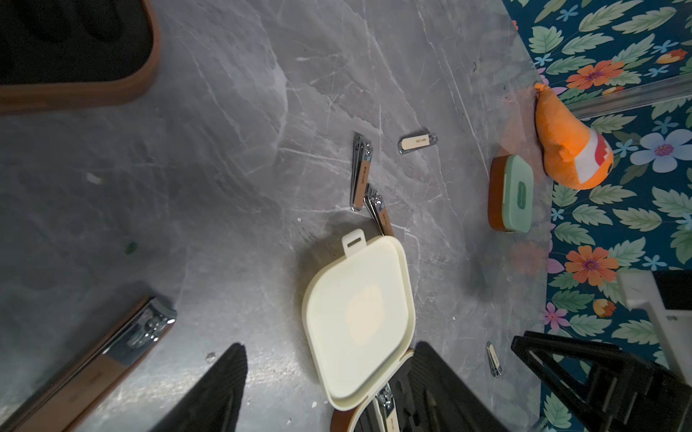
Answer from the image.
> For the shorter brown-handled clipper at (x=58, y=408) to switch to the other side of the gripper, must it move left or right in the camera's view?
right
> Which side should I shove the small cream-faced clipper at (x=496, y=369) from, left or right, so it slides out of the frame across the closer side edge?
left
> If image x increased to the left instead, would the x of the small cream-faced clipper at (x=496, y=369) minus the x of the shorter brown-handled clipper at (x=58, y=408) be negative or positive?
negative
